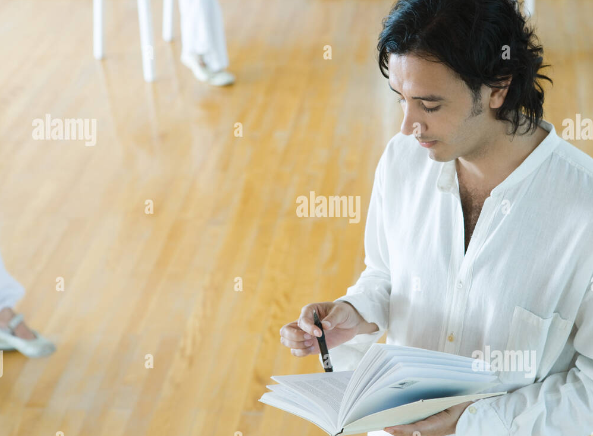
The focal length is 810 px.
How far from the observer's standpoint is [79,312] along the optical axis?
122 inches

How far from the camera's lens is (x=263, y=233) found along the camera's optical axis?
3412mm

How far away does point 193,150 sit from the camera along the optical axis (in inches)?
157

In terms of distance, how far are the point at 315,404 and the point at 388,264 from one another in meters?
0.41

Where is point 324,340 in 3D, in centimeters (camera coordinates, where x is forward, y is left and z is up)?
(145, -5, -22)

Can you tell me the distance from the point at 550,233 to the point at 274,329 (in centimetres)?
174

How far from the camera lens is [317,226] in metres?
3.44

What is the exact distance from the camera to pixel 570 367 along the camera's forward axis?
1.45 m

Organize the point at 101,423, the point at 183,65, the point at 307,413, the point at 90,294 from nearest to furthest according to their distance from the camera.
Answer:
the point at 307,413, the point at 101,423, the point at 90,294, the point at 183,65

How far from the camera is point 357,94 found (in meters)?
4.40

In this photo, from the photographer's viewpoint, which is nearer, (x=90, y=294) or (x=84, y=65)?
(x=90, y=294)

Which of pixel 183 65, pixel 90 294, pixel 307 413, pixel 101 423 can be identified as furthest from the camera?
pixel 183 65

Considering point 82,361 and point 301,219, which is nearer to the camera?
point 82,361

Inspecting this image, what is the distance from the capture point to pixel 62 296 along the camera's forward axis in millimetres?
3173

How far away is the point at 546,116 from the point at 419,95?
2966 millimetres

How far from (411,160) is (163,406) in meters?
1.52

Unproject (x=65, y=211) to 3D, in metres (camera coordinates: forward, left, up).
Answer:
(3.65, 1.02, 0.03)

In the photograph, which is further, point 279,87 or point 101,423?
point 279,87

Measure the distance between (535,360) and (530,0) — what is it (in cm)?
379

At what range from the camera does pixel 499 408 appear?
1363mm

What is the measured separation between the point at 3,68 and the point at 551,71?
3.14 m

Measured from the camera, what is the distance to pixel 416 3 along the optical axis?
49.4 inches

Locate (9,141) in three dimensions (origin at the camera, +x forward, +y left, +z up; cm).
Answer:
(421, 146, 39)
